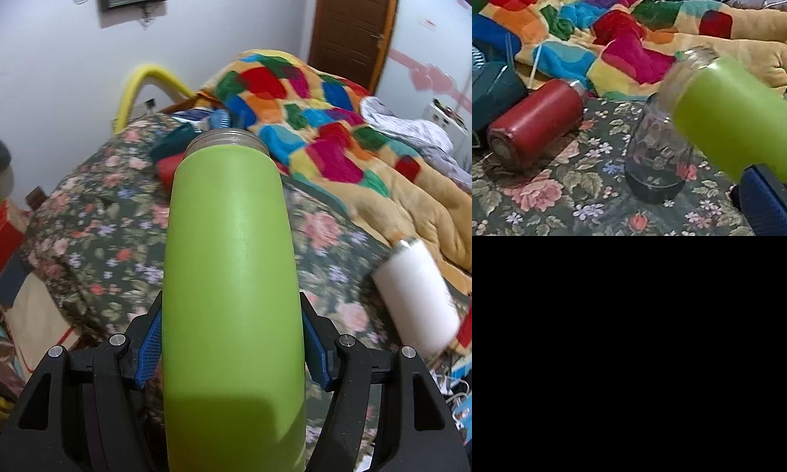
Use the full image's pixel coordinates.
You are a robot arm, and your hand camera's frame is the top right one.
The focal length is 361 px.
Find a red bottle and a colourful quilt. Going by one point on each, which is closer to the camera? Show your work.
Red bottle: at (539, 122), depth ≈ 37.0 cm
Colourful quilt: at (590, 3), depth ≈ 95.1 cm
Depths: 37.0 < 95.1
Closer to the camera: red bottle
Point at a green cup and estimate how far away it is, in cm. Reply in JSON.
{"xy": [752, 122], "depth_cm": 19.6}
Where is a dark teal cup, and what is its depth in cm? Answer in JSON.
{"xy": [485, 102], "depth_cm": 37.8}
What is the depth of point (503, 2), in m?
0.772
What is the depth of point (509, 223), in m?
0.314
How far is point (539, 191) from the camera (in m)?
0.349
